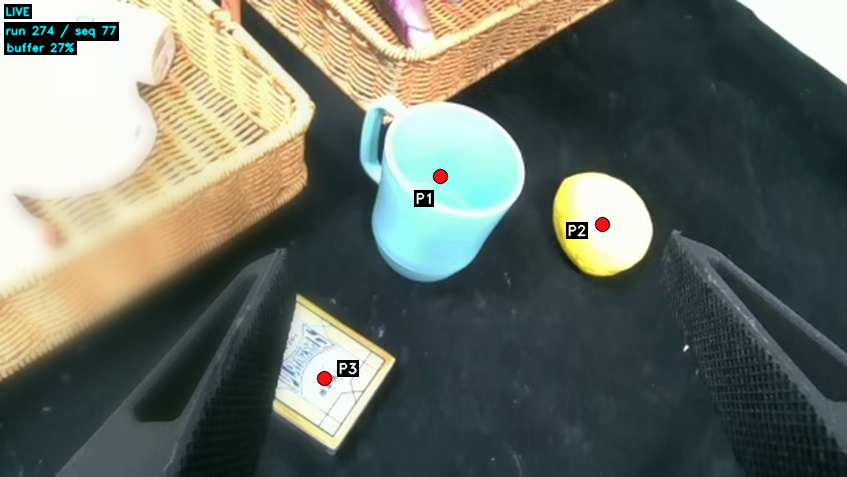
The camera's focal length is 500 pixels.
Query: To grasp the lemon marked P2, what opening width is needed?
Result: 6.6 centimetres.
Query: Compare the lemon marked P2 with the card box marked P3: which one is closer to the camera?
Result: The card box.
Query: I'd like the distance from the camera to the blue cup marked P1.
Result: 33.2 centimetres.
